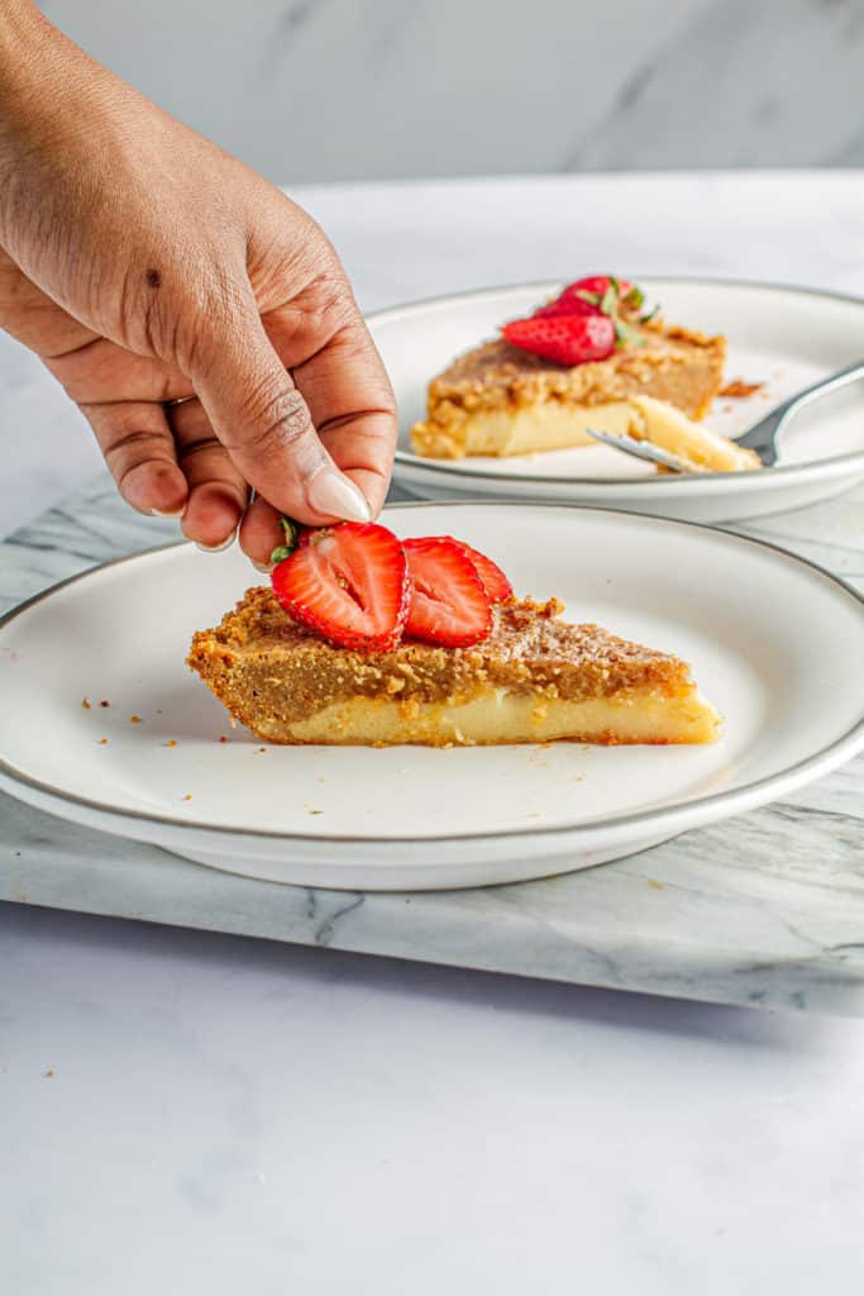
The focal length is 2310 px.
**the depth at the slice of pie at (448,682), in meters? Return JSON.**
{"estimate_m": 0.512}

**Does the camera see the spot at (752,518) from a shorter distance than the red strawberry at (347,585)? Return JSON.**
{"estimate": false}

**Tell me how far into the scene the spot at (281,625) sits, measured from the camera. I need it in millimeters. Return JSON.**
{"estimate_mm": 531}

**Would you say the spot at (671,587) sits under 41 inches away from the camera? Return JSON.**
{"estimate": true}

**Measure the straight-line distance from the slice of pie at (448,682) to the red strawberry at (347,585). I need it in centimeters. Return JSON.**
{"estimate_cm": 3.1}

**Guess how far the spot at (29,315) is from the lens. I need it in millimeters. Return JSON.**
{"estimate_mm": 580}

